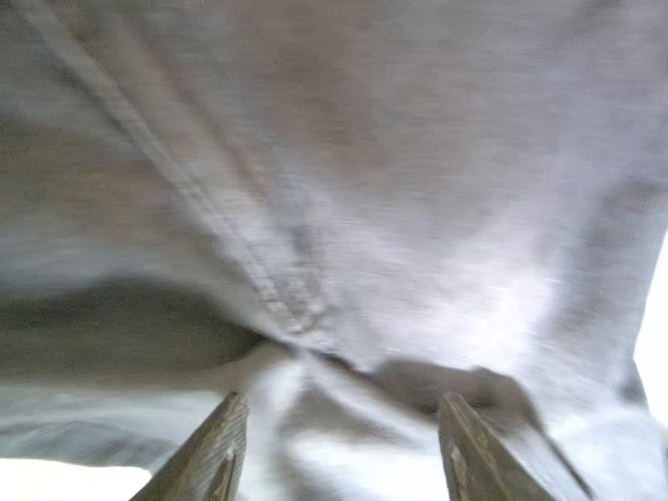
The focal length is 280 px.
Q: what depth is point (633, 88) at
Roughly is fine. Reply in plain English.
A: Estimated at 11 cm.
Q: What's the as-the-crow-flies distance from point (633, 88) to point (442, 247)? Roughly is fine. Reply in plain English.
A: The distance is about 9 cm.
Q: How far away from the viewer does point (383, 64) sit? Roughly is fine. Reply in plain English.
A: 10 cm.
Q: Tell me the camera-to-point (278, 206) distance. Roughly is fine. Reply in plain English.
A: The camera is 12 cm from point (278, 206).
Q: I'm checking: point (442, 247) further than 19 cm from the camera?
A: No
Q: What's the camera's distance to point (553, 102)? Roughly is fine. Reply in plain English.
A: It's about 11 cm away.
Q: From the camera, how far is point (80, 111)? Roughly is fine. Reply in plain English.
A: Estimated at 9 cm.
